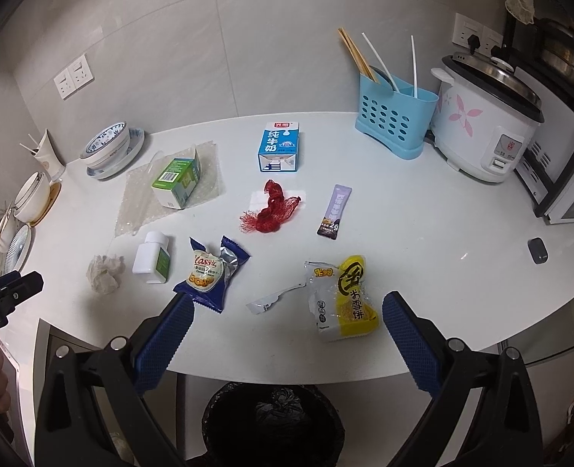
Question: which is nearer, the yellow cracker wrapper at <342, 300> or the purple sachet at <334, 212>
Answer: yellow cracker wrapper

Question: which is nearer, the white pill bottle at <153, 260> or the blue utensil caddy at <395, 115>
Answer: white pill bottle

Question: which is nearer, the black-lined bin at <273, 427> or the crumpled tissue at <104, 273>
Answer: crumpled tissue

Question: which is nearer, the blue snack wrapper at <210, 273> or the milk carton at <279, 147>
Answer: blue snack wrapper

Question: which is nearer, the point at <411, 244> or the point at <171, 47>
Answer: point at <411, 244>

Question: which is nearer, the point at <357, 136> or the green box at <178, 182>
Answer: green box at <178, 182>

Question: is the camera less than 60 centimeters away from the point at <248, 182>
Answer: yes

